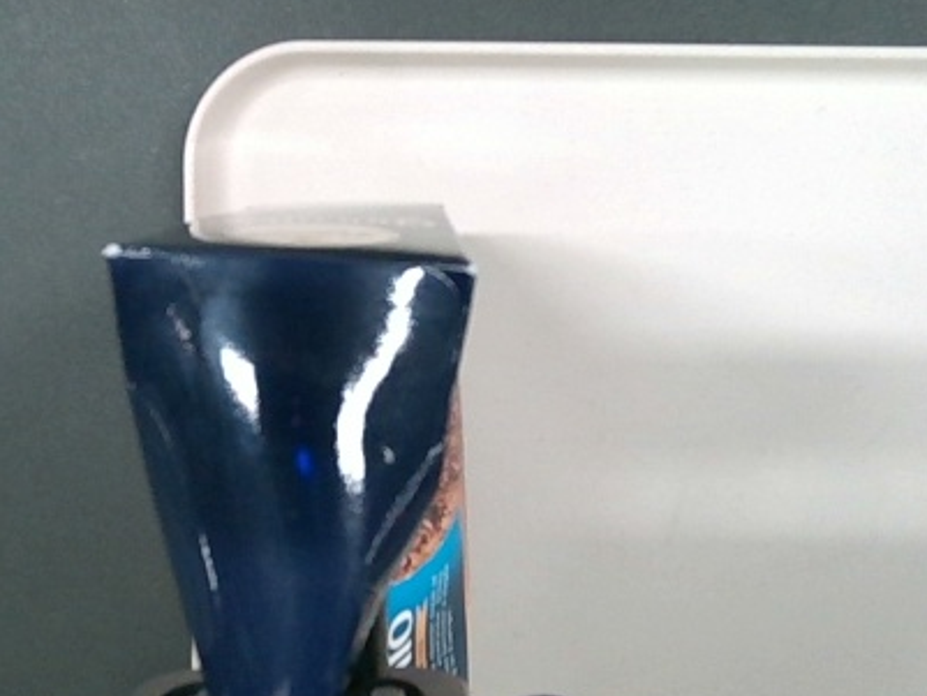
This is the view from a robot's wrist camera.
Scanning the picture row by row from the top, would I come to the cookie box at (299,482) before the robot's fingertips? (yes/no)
yes
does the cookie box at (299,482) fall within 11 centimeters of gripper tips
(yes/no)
yes
